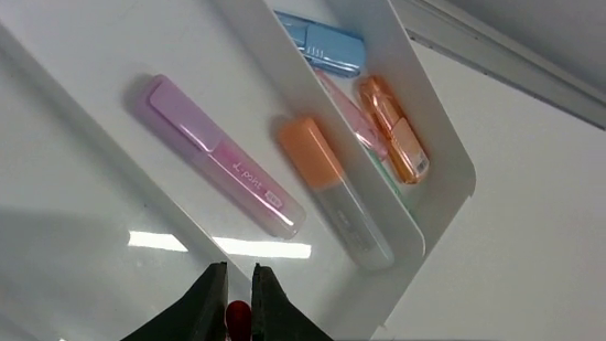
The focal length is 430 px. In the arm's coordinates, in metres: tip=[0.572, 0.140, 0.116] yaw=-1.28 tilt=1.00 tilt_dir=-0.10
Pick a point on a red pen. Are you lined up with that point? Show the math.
Red pen: pixel (237, 317)
Spot straight below the gripper: (157, 261)
Error right in the picture ≈ -0.010 m, after correcting for the viewing angle (in raw pixels, the point is right of the landing spot)
Error up in the picture ≈ -0.010 m
Picture right, in the arm's axes = (cos(yaw), sin(yaw)) = (cos(-1.28), sin(-1.28)) = (0.287, -0.958)
Picture up, in the arm's axes = (-sin(yaw), cos(yaw)) = (0.958, 0.287)
Move = error right * picture right + error up * picture up = -0.010 * (0.287, -0.958) + (-0.010) * (0.958, 0.287) = (-0.012, 0.007) m
New position = tip + move = (0.572, 0.140) + (-0.012, 0.007) = (0.560, 0.147) m
Length of the move = sqrt((-0.012)^2 + 0.007^2) = 0.014 m
Lined up (within 0.02 m)? 0.014 < 0.02, so yes
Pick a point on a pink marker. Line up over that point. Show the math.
Pink marker: pixel (173, 116)
Spot straight below the gripper: (157, 261)
Error right in the picture ≈ 0.002 m
Error up in the picture ≈ 0.072 m
Picture right, in the arm's axes = (cos(yaw), sin(yaw)) = (cos(-1.28), sin(-1.28)) = (0.287, -0.958)
Picture up, in the arm's axes = (-sin(yaw), cos(yaw)) = (0.958, 0.287)
Move = error right * picture right + error up * picture up = 0.002 * (0.287, -0.958) + 0.072 * (0.958, 0.287) = (0.070, 0.019) m
New position = tip + move = (0.572, 0.140) + (0.070, 0.019) = (0.642, 0.159) m
Length of the move = sqrt(0.070^2 + 0.019^2) = 0.073 m
Lined up to begin with (within 0.02 m)? 0.073 >= 0.02, so no
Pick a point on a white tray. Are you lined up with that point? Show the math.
White tray: pixel (34, 176)
Spot straight below the gripper: (157, 261)
Error right in the picture ≈ -0.059 m
Error up in the picture ≈ 0.041 m
Picture right, in the arm's axes = (cos(yaw), sin(yaw)) = (cos(-1.28), sin(-1.28)) = (0.287, -0.958)
Picture up, in the arm's axes = (-sin(yaw), cos(yaw)) = (0.958, 0.287)
Move = error right * picture right + error up * picture up = -0.059 * (0.287, -0.958) + 0.041 * (0.958, 0.287) = (0.022, 0.068) m
New position = tip + move = (0.572, 0.140) + (0.022, 0.068) = (0.594, 0.208) m
Length of the move = sqrt(0.022^2 + 0.068^2) = 0.071 m
Lined up (within 0.02 m)? 0.071 >= 0.02, so no
